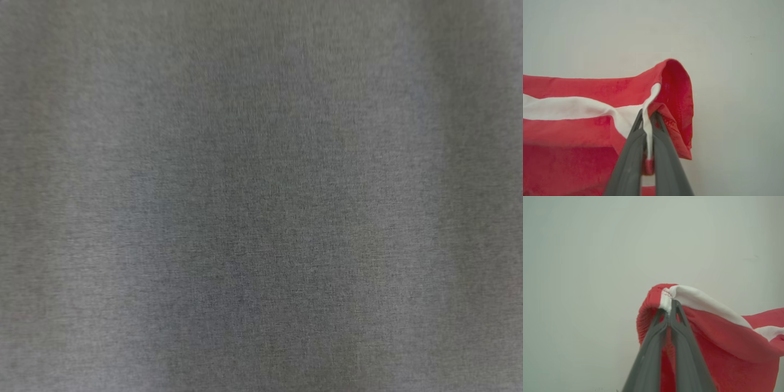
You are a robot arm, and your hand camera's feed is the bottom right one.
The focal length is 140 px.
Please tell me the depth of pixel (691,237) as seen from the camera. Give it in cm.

It's 44 cm away.

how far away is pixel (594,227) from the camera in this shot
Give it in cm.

Maybe 35 cm.

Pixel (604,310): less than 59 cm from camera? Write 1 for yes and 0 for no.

1

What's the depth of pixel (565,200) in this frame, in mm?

Around 338 mm.

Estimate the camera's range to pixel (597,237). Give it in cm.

Pixel (597,237) sits about 35 cm away.

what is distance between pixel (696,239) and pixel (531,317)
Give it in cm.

It comes to 45 cm.

